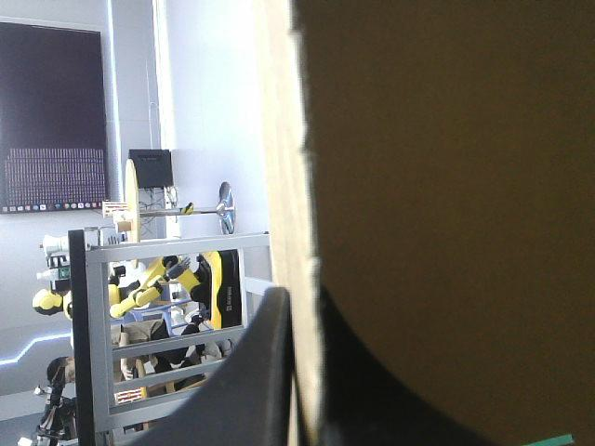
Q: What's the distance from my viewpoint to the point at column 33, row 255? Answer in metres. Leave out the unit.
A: 3.405
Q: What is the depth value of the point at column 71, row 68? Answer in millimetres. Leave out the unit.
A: 3518
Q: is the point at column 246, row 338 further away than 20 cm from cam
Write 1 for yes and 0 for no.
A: 0
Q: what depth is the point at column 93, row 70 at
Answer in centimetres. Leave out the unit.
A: 358.0
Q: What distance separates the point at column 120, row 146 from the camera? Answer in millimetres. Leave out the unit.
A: 3570
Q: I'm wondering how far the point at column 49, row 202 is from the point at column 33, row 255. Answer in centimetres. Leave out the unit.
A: 40.4
